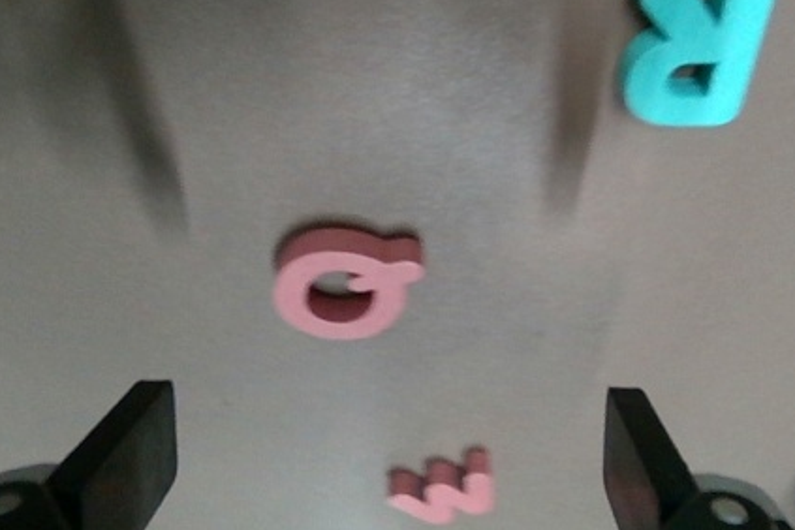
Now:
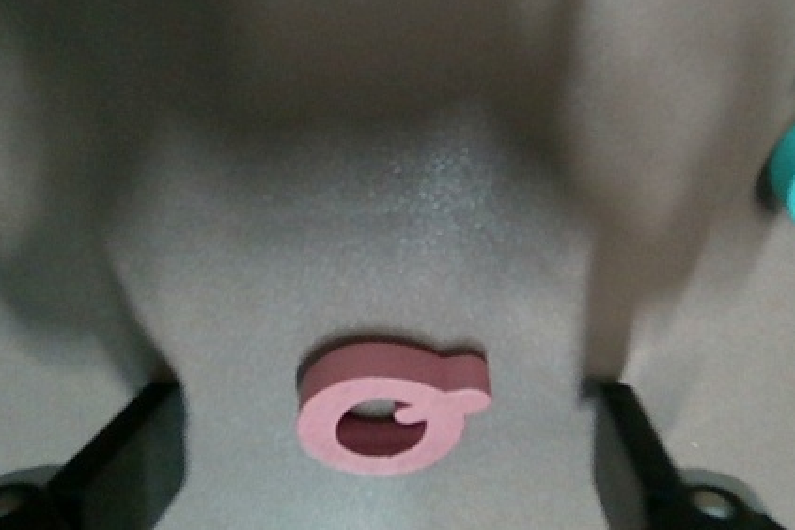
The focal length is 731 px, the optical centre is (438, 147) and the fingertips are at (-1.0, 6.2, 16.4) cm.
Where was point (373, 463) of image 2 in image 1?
[336, 328]
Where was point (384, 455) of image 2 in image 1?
[344, 322]
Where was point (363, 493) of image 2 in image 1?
[331, 357]
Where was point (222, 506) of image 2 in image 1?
[222, 375]
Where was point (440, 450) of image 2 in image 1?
[388, 316]
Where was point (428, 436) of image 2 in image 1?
[377, 304]
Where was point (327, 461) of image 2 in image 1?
[300, 326]
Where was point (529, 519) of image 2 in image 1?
[475, 389]
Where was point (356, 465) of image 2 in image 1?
[323, 330]
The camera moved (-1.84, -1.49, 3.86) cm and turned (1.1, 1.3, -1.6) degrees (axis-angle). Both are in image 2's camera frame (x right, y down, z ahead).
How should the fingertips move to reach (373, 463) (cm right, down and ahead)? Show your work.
In image 1: (336, 328)
Lens distortion: small
Corrected for the turn = (336, 328) rotated by (-1.1, -1.3, 1.6) degrees = (313, 340)
Parallax in y = 340 - 463 = -123 px
Pixels from centre = 340 - 147 = 193 px
Depth = (focal length * move down - pixels from centre * move ahead) / parallax = (731 * (-1.49) - 193 * 3.86) / (-123) = (-1089.19 - 744.98) / (-123) = -1834.17 / (-123) = 14.9 cm
Right of the camera = (x - centre x) * depth / focal length = (373 - 438) * 14.9 / 731 = -1.3 cm
Down from the camera = (y - centre y) * depth / focal length = (463 - 147) * 14.9 / 731 = 6.4 cm
From the fingertips = (right, down, depth) - fingertips = (-1.3, 6.4, 14.9) - (-1.0, 6.2, 16.4) = (-0.3, 0.2, -1.5) cm
Would closing now pinch that exact spot? yes
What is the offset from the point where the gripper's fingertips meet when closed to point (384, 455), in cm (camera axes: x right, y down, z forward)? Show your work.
In image 1: (344, 322)
Lens distortion: small
Corrected for the turn = (344, 322) rotated by (-1.1, -1.3, 1.6) degrees = (322, 335)
Parallax in y = 335 - 455 = -120 px
Pixels from centre = 335 - 147 = 188 px
Depth = (focal length * move down - pixels from centre * move ahead) / parallax = (731 * (-1.49) - 188 * 3.86) / (-120) = (-1089.19 - 725.68) / (-120) = -1814.87 / (-120) = 15.1 cm
Right of the camera = (x - centre x) * depth / focal length = (384 - 438) * 15.1 / 731 = -1.1 cm
Down from the camera = (y - centre y) * depth / focal length = (455 - 147) * 15.1 / 731 = 6.4 cm
From the fingertips = (right, down, depth) - fingertips = (-1.1, 6.4, 15.1) - (-1.0, 6.2, 16.4) = (-0.1, 0.2, -1.3) cm
Would closing now pinch that exact spot? yes
